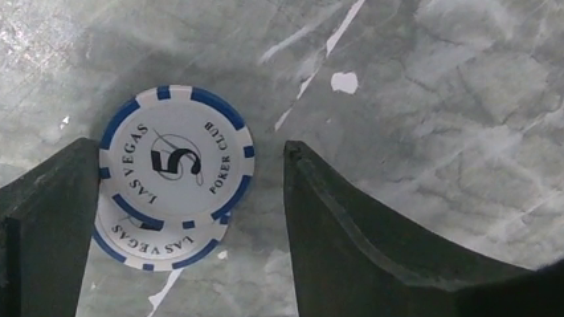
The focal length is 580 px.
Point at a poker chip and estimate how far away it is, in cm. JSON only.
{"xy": [178, 145], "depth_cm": 14.9}
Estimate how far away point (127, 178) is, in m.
0.151
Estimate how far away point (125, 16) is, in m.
0.141
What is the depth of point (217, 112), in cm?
14.7
